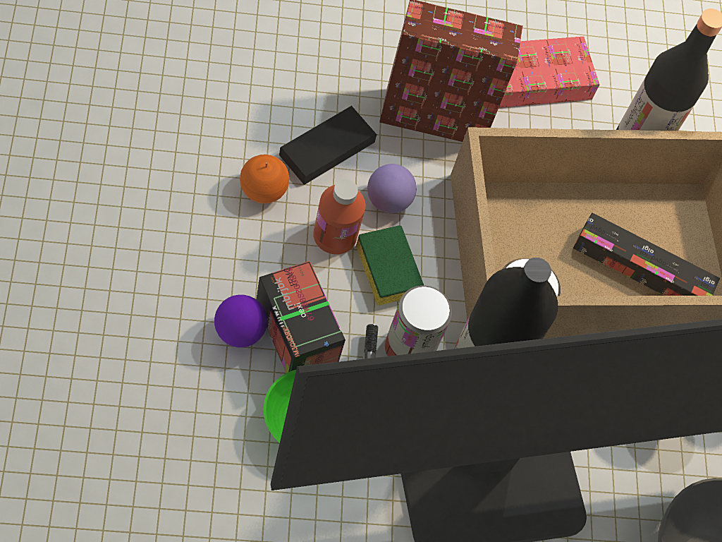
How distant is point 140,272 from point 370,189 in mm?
323

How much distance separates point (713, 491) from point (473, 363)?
0.53 metres

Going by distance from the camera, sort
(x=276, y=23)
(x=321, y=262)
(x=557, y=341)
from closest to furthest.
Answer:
(x=557, y=341) → (x=321, y=262) → (x=276, y=23)

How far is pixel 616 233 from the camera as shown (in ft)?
5.69

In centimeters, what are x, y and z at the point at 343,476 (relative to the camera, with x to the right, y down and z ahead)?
(-2.0, 23.3, 146.1)

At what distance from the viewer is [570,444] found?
4.942 feet

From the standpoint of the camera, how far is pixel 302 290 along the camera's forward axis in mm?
1600

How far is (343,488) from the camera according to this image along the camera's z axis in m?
1.57

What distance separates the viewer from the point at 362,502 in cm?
156.3

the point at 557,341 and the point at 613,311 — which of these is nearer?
the point at 557,341

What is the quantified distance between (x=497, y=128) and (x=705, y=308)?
1.165ft

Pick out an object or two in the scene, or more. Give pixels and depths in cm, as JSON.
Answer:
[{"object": "box", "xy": [300, 317], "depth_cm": 158.2}, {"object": "sponge", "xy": [388, 263], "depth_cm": 168.4}]

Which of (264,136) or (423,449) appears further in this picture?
(264,136)

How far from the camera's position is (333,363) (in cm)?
116.7

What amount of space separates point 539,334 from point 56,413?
0.59 meters

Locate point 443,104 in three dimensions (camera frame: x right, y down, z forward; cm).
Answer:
(11.2, -22.8, 175.3)

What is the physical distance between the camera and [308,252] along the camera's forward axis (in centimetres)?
171.0

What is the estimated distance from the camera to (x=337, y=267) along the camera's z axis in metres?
1.71
